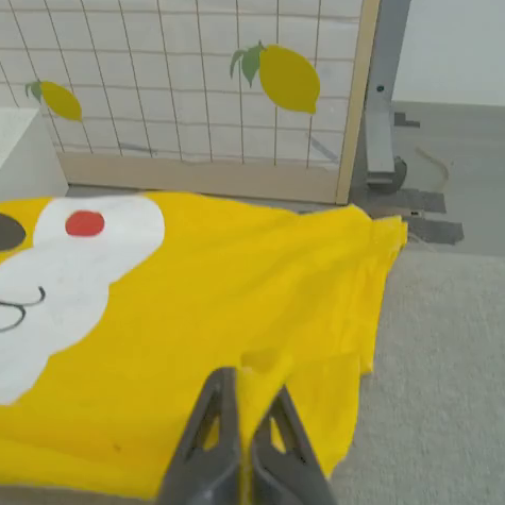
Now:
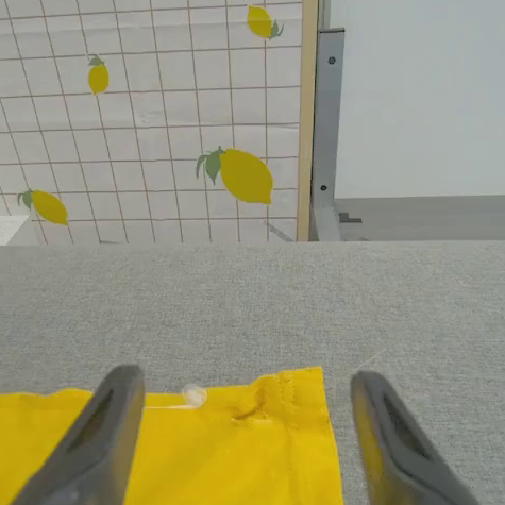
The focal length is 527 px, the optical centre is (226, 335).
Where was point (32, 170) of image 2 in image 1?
[40, 57]
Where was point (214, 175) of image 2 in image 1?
[251, 76]
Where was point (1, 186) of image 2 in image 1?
[6, 74]
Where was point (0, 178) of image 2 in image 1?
[4, 64]
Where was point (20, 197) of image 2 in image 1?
[28, 87]
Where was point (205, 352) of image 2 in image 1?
hidden
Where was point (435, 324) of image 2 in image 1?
[492, 444]
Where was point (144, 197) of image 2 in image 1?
[168, 96]
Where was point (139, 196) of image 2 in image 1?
[163, 95]
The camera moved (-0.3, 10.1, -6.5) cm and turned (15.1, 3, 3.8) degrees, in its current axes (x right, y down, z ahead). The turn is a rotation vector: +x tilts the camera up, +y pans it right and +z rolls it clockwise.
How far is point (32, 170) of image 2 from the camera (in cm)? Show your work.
Match in image 1: (40, 57)
Lens distortion: small
Corrected for the turn = (40, 57) rotated by (-15.1, -3, -3.8) degrees = (15, 225)
Disparity in y = 225 - 170 = 55 px
Pixels from centre = 225 - 335 = -110 px
Depth = (focal length * move down - pixels from centre * move ahead) / disparity = (527 * 10.1 - (-110) * (-6.5)) / 55 = (5322.7 - 715) / 55 = 4607.7 / 55 = 83.8 cm
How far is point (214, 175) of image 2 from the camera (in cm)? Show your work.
Match in image 1: (251, 76)
Lens distortion: small
Corrected for the turn = (251, 76) rotated by (-15.1, -3, -3.8) degrees = (211, 232)
Disparity in y = 232 - 175 = 57 px
Pixels from centre = 232 - 335 = -103 px
Depth = (focal length * move down - pixels from centre * move ahead) / disparity = (527 * 10.1 - (-103) * (-6.5)) / 57 = (5322.7 - 669.5) / 57 = 4653.2 / 57 = 81.6 cm
